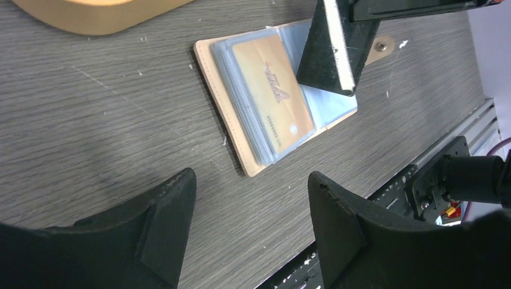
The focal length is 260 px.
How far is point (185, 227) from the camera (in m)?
0.13
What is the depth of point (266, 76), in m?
0.20
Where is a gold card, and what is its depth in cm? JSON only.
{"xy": [260, 53], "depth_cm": 19.8}
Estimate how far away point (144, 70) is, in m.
0.17
